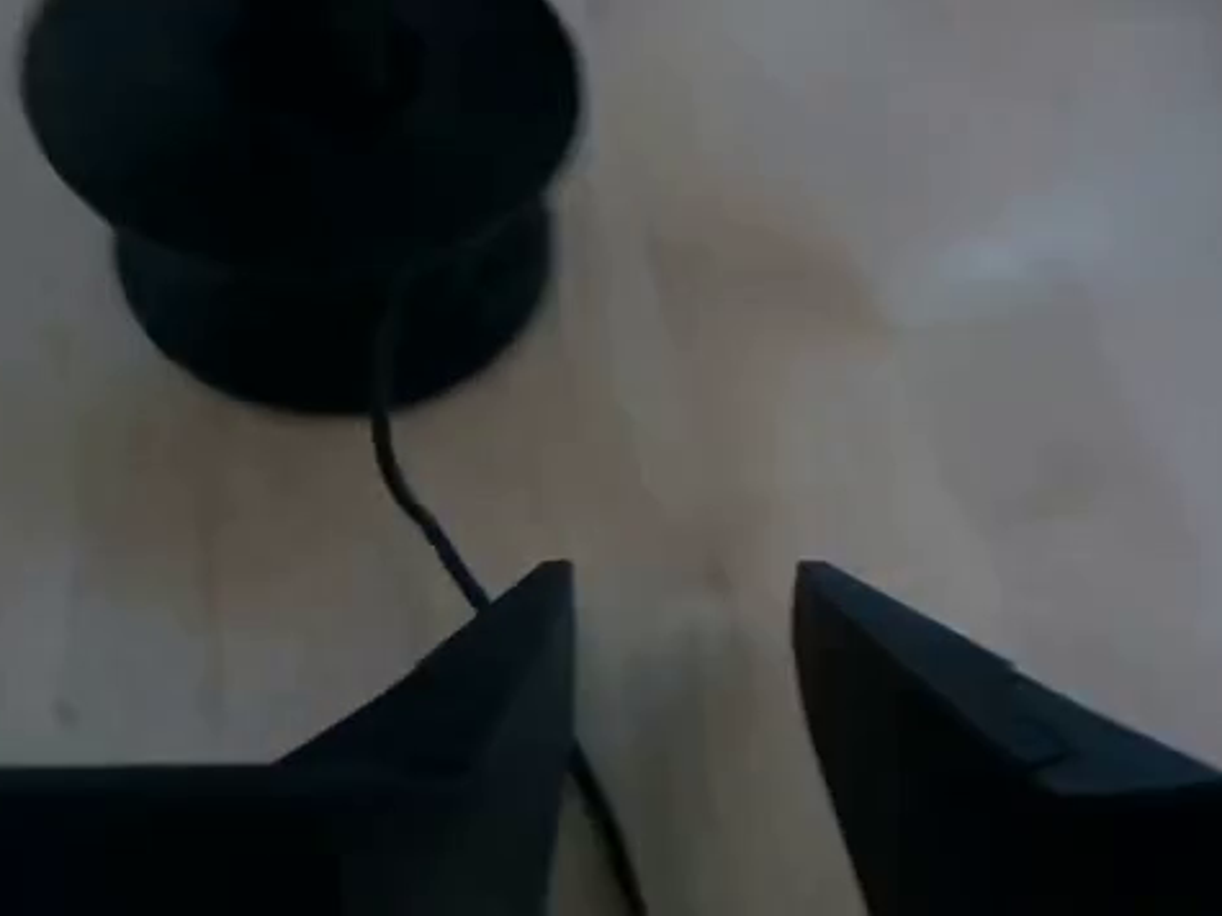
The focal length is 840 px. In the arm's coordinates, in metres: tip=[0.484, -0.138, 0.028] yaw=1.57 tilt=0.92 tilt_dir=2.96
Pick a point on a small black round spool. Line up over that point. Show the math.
Small black round spool: pixel (304, 135)
Going straight down, the gripper lands at: (654, 638)
Offset right in the picture ≈ -0.057 m
Offset up in the picture ≈ 0.050 m
Picture right, in the arm's axes = (cos(yaw), sin(yaw)) = (cos(1.57), sin(1.57)) = (0.001, 1.000)
Picture up, in the arm's axes = (-sin(yaw), cos(yaw)) = (-1.000, 0.001)
Move = offset right × picture right + offset up × picture up = -0.057 × (0.001, 1.000) + 0.050 × (-1.000, 0.001) = (-0.050, -0.057) m
Target = tip + move = (0.484, -0.138) + (-0.050, -0.057) = (0.434, -0.195) m
Distance to move = √((-0.050)² + (-0.057)²) = 0.076 m
Already lined up (within 0.02 m)? 0.076 ≥ 0.02, so no
